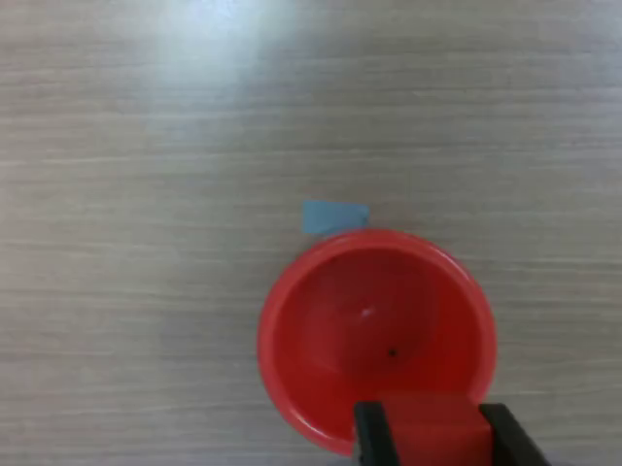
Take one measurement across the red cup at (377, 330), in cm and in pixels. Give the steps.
True size: about 9.4 cm
Edges: (262, 377), (480, 289)
Size in the image = sqrt((480 - 262)^2 + (377 - 289)^2) = 235 px
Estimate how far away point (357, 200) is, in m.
0.303
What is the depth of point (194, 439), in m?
0.323
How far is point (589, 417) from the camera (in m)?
0.320
